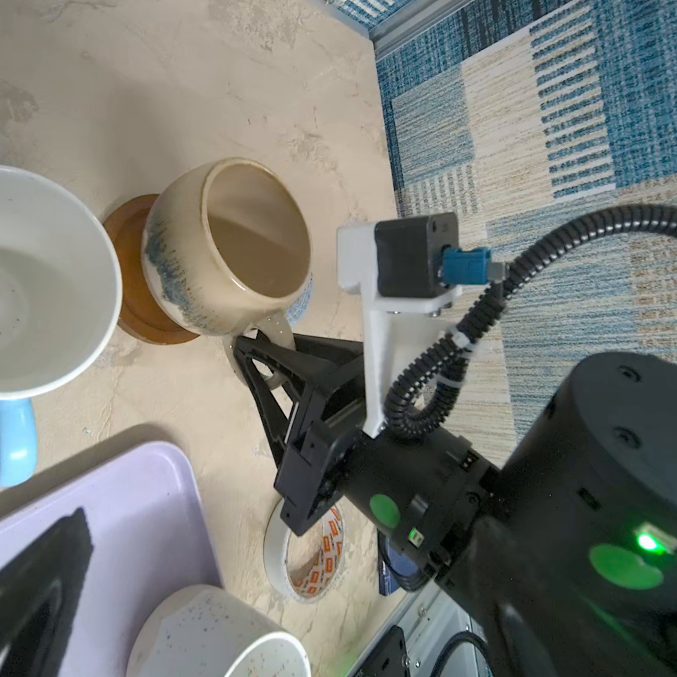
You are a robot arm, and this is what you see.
The remaining forward travel before the fingers are even with the speckled white mug at [207, 640] is 70 mm.
Depth aside, aligning with the speckled white mug at [207, 640] needs a move of 40 mm to the left and 180 mm down.
Distance from the claw tips to the brown wooden coaster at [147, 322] is estimated at 227 mm.
